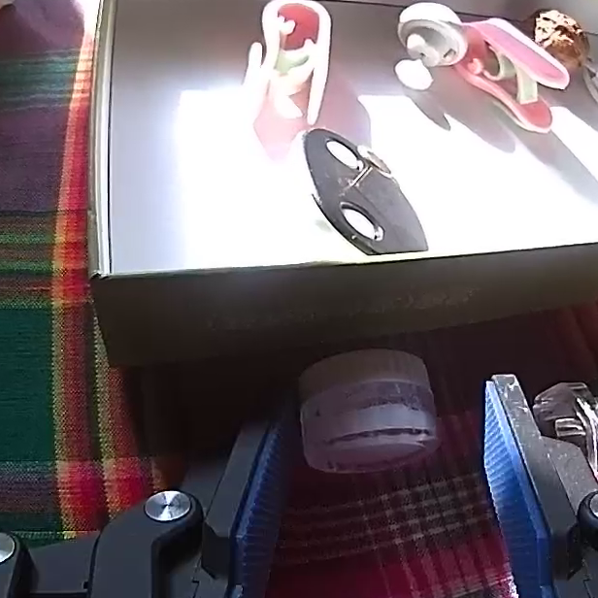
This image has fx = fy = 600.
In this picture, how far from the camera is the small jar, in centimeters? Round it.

11 cm

